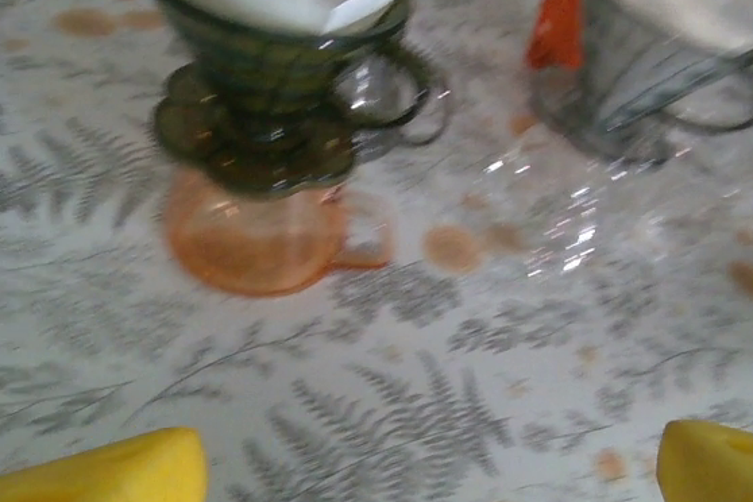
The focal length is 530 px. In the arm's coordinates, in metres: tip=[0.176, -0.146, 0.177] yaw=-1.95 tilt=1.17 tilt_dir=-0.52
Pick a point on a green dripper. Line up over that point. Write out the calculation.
Green dripper: pixel (275, 80)
Where the gripper would land: below the picture
Offset right in the picture ≈ -0.048 m
Offset up in the picture ≈ 0.140 m
Picture right, in the arm's axes = (cos(yaw), sin(yaw)) = (cos(-1.95), sin(-1.95)) = (-0.370, -0.929)
Picture up, in the arm's axes = (-sin(yaw), cos(yaw)) = (0.929, -0.370)
Move = offset right × picture right + offset up × picture up = -0.048 × (-0.370, -0.929) + 0.140 × (0.929, -0.370) = (0.148, -0.007) m
Target = tip + move = (0.176, -0.146) + (0.148, -0.007) = (0.324, -0.153) m
Length of the move = √(0.148² + (-0.007)²) = 0.148 m
Lined up already (within 0.02 m)? 0.148 ≥ 0.02, so no
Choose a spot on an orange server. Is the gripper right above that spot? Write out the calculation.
Orange server: pixel (255, 235)
Where the gripper would land: below the picture
Offset right in the picture ≈ -0.057 m
Offset up in the picture ≈ 0.181 m
Picture right, in the arm's axes = (cos(yaw), sin(yaw)) = (cos(-1.95), sin(-1.95)) = (-0.370, -0.929)
Picture up, in the arm's axes = (-sin(yaw), cos(yaw)) = (0.929, -0.370)
Move = offset right × picture right + offset up × picture up = -0.057 × (-0.370, -0.929) + 0.181 × (0.929, -0.370) = (0.189, -0.014) m
Target = tip + move = (0.176, -0.146) + (0.189, -0.014) = (0.365, -0.160) m
Length of the move = √(0.189² + (-0.014)²) = 0.190 m
Lined up (within 0.02 m)? 0.190 ≥ 0.02, so no
